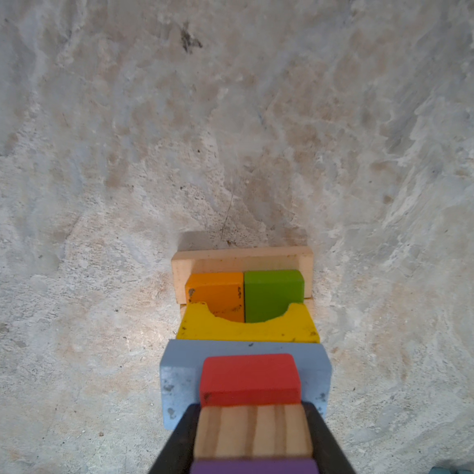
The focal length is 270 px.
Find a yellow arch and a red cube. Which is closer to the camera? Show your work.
Yellow arch: pixel (244, 330), depth ≈ 11.3 cm
Red cube: pixel (251, 379), depth ≈ 8.2 cm
Depths: 8.2 < 11.3
Closer to the camera: red cube
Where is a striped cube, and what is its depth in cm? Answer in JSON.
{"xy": [253, 432], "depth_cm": 7.1}
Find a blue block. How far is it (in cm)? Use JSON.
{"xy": [177, 381], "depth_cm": 9.6}
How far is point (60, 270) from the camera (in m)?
0.159
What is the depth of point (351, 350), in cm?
18.3
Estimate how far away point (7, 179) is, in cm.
14.2
